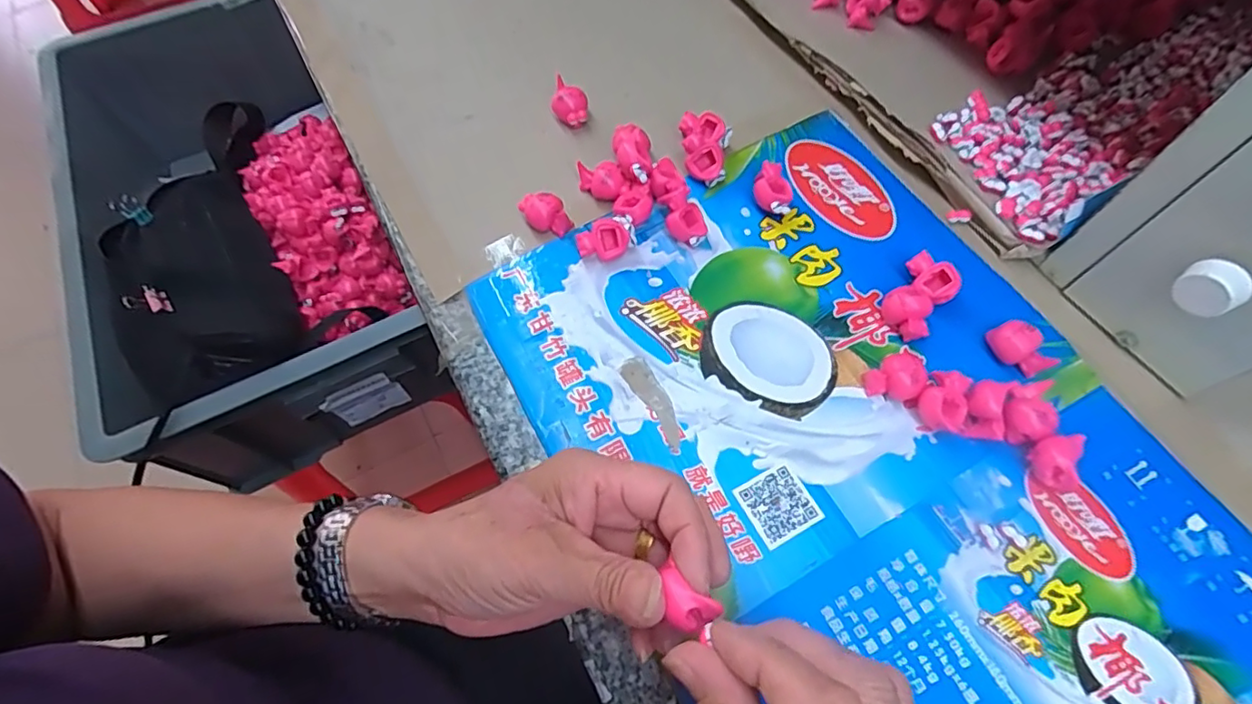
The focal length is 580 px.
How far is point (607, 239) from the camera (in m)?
0.356
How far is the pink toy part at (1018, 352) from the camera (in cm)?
32.9
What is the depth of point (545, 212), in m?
0.367
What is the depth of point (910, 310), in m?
0.334
